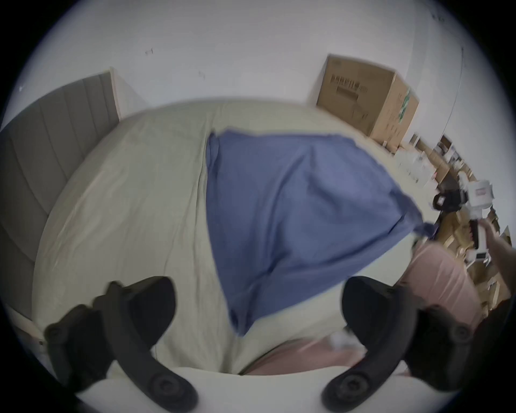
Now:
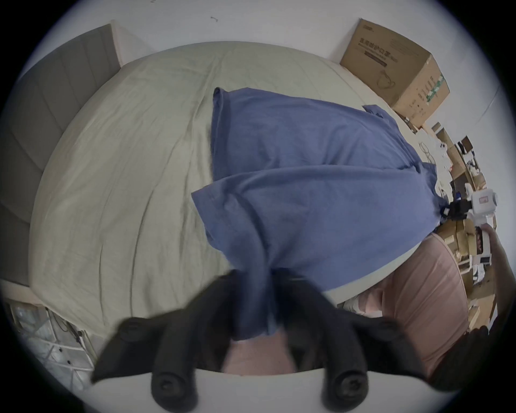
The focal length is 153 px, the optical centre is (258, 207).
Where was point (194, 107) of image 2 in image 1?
[193, 178]
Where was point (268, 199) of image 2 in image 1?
[265, 258]
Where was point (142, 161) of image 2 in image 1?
[154, 229]
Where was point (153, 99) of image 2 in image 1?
[154, 166]
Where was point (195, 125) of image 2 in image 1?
[197, 197]
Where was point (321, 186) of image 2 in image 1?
[308, 240]
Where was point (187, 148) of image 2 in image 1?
[193, 219]
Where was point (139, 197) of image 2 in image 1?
[156, 262]
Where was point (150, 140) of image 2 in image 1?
[159, 210]
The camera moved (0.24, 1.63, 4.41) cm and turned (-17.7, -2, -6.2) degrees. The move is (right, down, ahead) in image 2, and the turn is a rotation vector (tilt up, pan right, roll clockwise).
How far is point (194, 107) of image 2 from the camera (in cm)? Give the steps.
Match in image 1: (193, 178)
Lens distortion: too large to triangulate
Depth by eye ≈ 21.1 cm
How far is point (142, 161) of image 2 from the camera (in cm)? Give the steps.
Match in image 1: (154, 229)
Lens distortion: too large to triangulate
Depth by eye ≈ 16.0 cm
